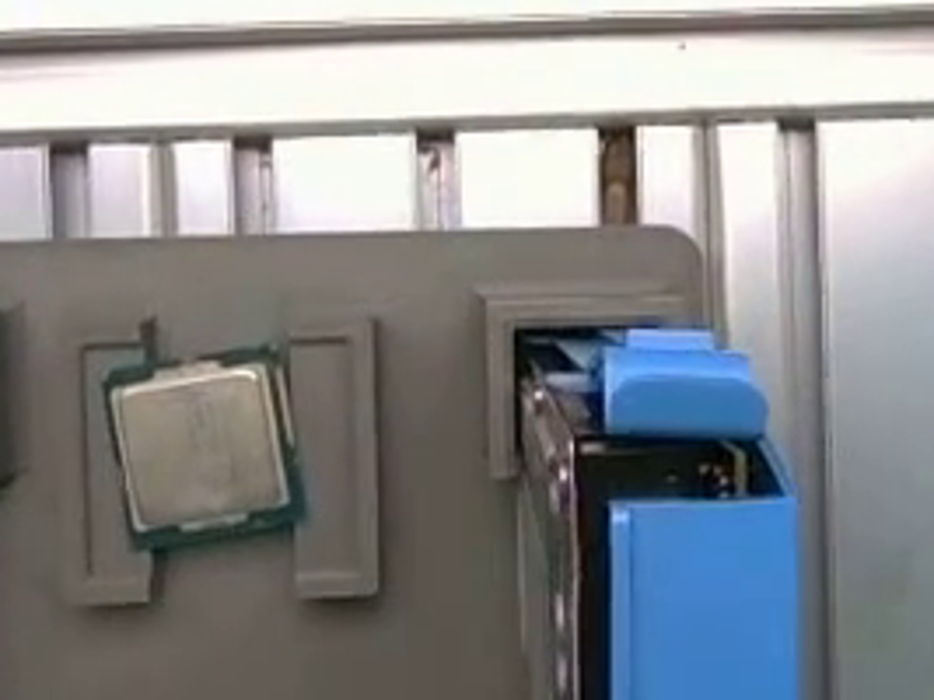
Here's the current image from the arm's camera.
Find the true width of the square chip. 3.6 centimetres
